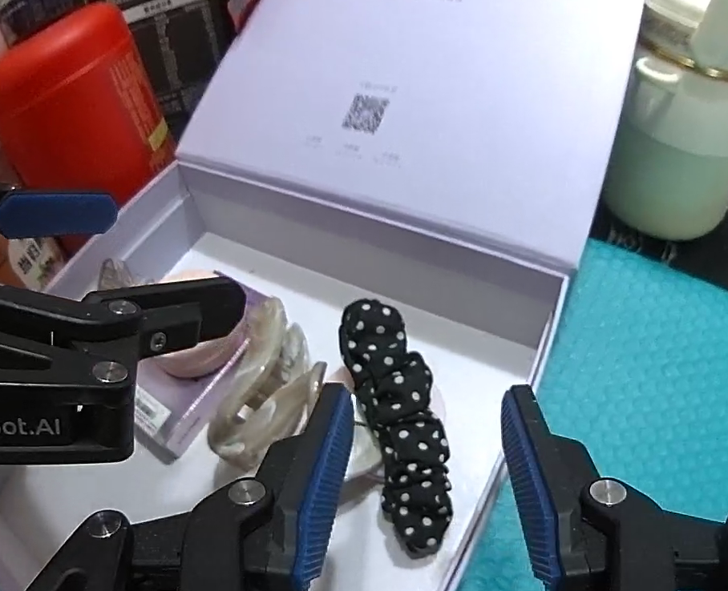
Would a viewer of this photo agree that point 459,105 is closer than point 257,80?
Yes

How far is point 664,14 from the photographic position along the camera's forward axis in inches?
6.85

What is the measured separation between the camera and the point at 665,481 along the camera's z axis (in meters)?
0.17

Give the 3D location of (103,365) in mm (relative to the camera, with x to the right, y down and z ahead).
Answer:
(-53, 15, 89)

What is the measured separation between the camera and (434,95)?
0.21m

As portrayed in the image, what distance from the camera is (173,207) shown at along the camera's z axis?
10.68 inches

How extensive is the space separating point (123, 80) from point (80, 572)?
0.25 m

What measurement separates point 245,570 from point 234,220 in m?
0.23

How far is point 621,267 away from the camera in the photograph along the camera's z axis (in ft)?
0.77

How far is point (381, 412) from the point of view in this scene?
177 millimetres

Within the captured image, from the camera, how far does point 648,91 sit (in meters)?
0.20

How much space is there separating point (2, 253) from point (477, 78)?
26.7 centimetres

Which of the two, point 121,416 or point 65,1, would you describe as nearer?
point 121,416

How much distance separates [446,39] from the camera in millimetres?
212

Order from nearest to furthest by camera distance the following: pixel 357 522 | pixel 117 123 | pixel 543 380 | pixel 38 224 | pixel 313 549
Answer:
pixel 313 549, pixel 38 224, pixel 357 522, pixel 543 380, pixel 117 123

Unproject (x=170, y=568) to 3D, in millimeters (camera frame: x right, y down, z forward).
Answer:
(-33, 45, 68)

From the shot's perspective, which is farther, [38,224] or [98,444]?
[38,224]

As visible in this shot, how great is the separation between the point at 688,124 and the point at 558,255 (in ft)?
0.35

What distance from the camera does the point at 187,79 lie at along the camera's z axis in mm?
304

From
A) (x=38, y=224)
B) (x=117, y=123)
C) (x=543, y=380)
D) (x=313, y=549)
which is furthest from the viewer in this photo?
(x=117, y=123)

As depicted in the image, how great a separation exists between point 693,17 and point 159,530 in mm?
266

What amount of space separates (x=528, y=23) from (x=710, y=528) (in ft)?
0.72

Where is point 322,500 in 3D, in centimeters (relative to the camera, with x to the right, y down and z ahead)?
(-0.9, 3.9, 8.8)
